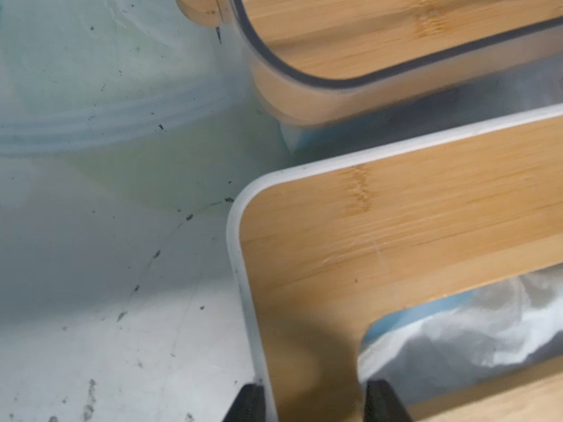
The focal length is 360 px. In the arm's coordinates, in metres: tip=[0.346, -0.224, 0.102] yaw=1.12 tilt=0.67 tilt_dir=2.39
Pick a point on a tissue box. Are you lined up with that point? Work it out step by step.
Tissue box: at (346, 54)
Going straight down, the gripper lands at: (316, 387)
Offset right in the picture ~ 0.015 m
Offset up in the picture ~ 0.097 m
Picture right, in the arm's axes = (cos(yaw), sin(yaw)) = (cos(1.12), sin(1.12)) = (0.436, 0.900)
Picture up, in the arm's axes = (-sin(yaw), cos(yaw)) = (-0.900, 0.436)
Move = offset right * picture right + offset up * picture up = 0.015 * (0.436, 0.900) + 0.097 * (-0.900, 0.436) = (-0.081, 0.056) m
New position = tip + move = (0.346, -0.224) + (-0.081, 0.056) = (0.265, -0.168) m
Length of the move = sqrt((-0.081)**2 + 0.056**2) = 0.098 m
Lined up (within 0.02 m)? 0.098 >= 0.02, so no
